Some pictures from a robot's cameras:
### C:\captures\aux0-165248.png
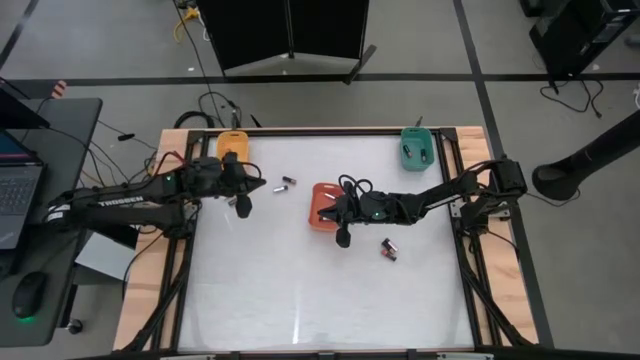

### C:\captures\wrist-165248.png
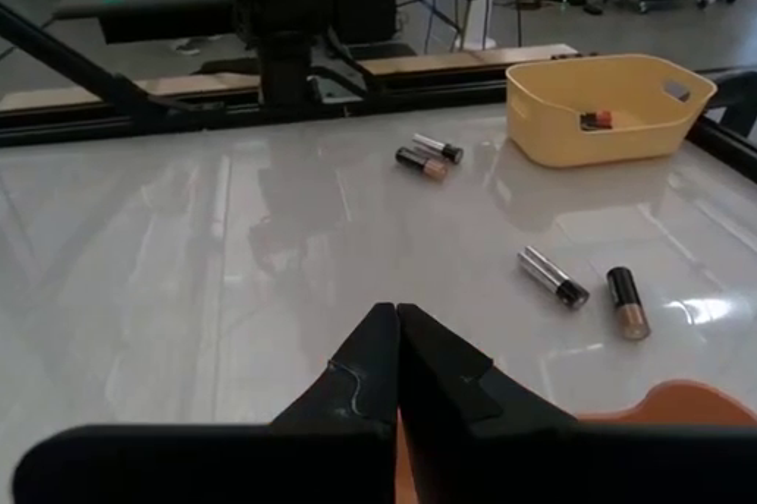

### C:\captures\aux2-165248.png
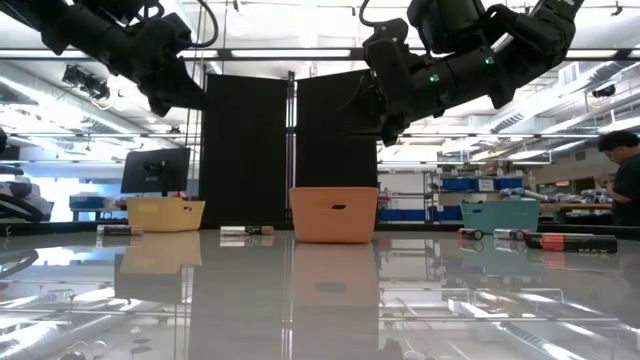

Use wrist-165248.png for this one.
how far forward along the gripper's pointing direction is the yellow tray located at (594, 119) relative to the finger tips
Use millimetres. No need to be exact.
377 mm.

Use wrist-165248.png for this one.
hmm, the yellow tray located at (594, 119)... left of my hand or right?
Right.

